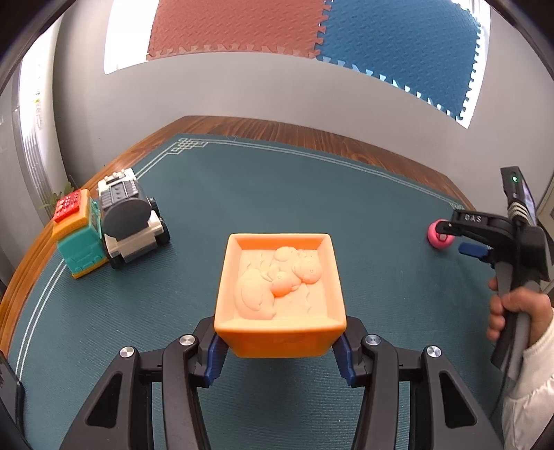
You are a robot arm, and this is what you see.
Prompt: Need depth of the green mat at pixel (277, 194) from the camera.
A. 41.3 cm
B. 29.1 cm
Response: B. 29.1 cm

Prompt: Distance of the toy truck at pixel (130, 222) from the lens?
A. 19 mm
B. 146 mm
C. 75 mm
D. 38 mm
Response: B. 146 mm

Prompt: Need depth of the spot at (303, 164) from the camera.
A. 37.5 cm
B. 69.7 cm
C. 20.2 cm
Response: A. 37.5 cm

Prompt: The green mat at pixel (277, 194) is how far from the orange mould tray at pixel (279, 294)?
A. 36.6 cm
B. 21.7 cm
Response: B. 21.7 cm

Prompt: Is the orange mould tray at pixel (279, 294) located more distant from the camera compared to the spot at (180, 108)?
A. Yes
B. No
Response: B. No

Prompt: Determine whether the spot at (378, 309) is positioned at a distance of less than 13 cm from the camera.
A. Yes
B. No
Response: B. No

